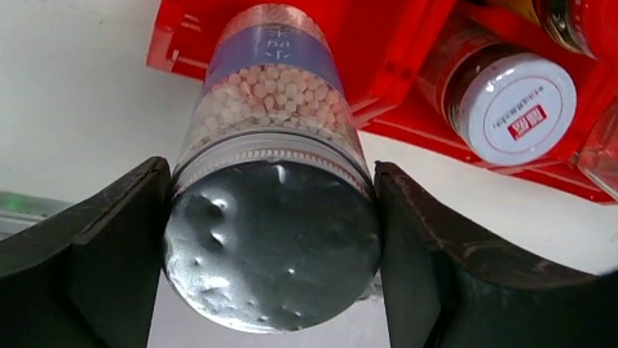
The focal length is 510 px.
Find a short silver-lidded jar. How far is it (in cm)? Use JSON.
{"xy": [515, 109], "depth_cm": 25.9}
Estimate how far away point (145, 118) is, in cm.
33.4
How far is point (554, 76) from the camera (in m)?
0.255
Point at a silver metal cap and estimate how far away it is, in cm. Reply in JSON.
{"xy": [273, 246], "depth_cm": 12.2}
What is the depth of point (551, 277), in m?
0.065
